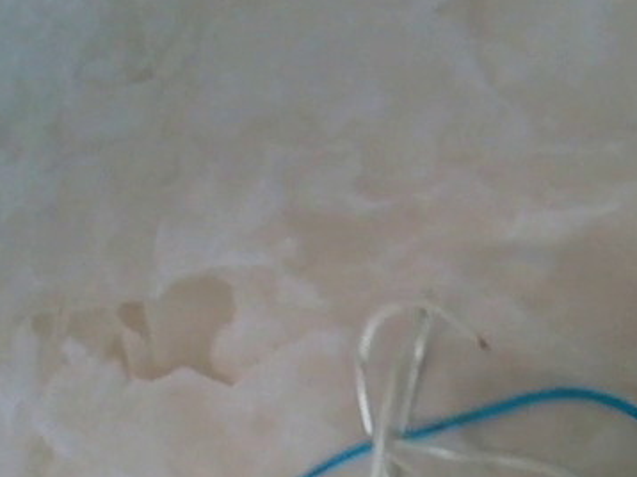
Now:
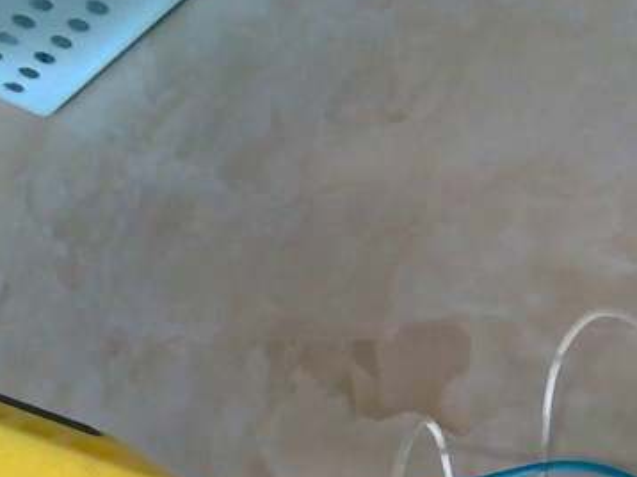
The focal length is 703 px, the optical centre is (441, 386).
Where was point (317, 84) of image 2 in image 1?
[61, 43]
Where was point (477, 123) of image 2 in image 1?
[224, 77]
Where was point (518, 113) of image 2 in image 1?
[261, 64]
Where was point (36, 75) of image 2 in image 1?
out of view
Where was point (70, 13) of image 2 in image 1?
out of view
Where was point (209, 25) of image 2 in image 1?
out of view
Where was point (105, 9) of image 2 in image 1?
out of view
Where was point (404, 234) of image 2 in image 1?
[162, 192]
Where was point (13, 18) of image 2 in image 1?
out of view
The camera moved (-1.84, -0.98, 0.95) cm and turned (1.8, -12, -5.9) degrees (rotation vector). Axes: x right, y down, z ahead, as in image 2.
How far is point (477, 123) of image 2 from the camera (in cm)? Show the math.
Match in image 1: (224, 77)
Lens distortion: small
With the camera's turn undone = (224, 77) rotated by (-1.8, 12, 5.9) degrees = (409, 101)
Disparity in x = 409 - 477 = -68 px
Pixels from centre = 409 - 441 = -32 px
Depth = (focal length × move right - pixels from centre × move ahead) / disparity = (703 × (-1.84) - (-32) × 0.95) / (-68) = (-1293.52 - (-30.4)) / (-68) = -1263.12 / (-68) = 18.6 cm
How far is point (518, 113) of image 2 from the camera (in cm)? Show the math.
Match in image 1: (261, 64)
Lens distortion: small
With the camera's turn undone = (261, 64) rotated by (-1.8, 12, 5.9) degrees = (444, 90)
Disparity in x = 444 - 518 = -74 px
Pixels from centre = 444 - 441 = 3 px
Depth = (focal length × move right - pixels from centre × move ahead) / disparity = (703 × (-1.84) - 3 × 0.95) / (-74) = (-1293.52 - 2.85) / (-74) = -1296.37 / (-74) = 17.5 cm
